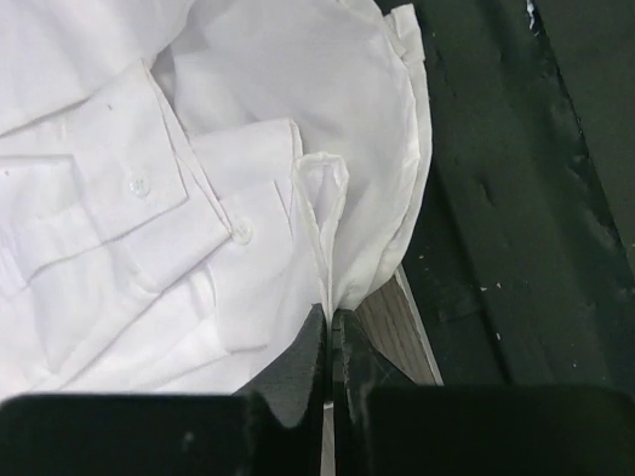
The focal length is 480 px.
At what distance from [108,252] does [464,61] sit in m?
0.196

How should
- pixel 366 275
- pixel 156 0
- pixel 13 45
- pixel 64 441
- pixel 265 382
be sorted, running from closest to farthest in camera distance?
pixel 64 441
pixel 265 382
pixel 366 275
pixel 156 0
pixel 13 45

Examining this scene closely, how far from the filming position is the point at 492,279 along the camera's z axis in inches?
7.95

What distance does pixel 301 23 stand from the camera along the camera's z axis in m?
0.196

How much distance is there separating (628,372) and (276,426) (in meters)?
0.202

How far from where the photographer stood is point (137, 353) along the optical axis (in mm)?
255

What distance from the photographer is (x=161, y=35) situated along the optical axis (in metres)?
0.232

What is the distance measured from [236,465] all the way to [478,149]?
19.1 cm

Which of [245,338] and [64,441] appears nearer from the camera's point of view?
[64,441]

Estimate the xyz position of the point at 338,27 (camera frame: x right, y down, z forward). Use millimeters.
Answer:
(9, -82, 189)

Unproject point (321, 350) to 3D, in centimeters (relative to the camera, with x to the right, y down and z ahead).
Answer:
(0.1, 2.5, 10.7)

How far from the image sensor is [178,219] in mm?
236

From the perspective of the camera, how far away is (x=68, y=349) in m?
0.258

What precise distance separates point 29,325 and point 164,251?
9.2 centimetres

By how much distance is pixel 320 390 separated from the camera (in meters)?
0.082

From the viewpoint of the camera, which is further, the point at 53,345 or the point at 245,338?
the point at 53,345

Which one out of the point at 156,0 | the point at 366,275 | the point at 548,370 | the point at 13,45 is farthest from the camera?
the point at 13,45

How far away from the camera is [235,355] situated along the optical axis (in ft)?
0.782

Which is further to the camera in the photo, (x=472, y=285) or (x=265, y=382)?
(x=472, y=285)

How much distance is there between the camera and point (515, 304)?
20.0 cm

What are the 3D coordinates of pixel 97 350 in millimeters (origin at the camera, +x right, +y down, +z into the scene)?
(-116, 60, 254)

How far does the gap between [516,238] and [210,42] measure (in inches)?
6.39

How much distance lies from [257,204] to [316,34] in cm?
7.7
